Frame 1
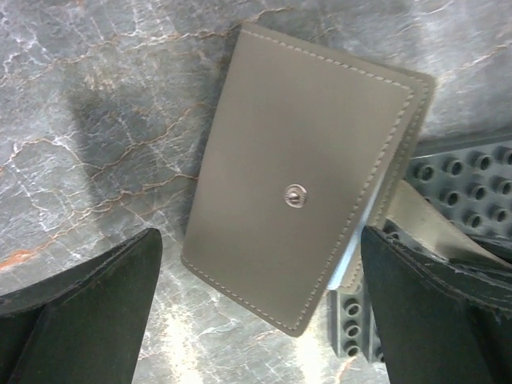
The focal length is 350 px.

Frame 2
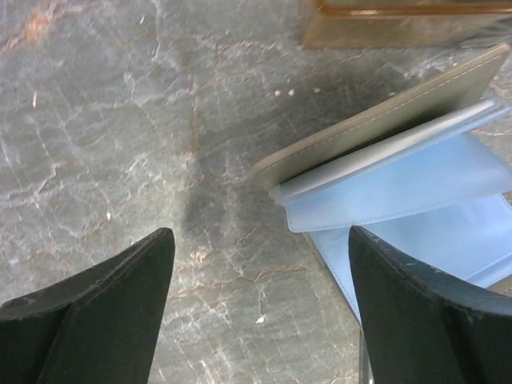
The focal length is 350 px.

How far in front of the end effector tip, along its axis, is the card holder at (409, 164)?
25mm
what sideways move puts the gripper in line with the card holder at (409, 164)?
65mm to the right
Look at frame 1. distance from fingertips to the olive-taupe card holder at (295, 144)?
44mm
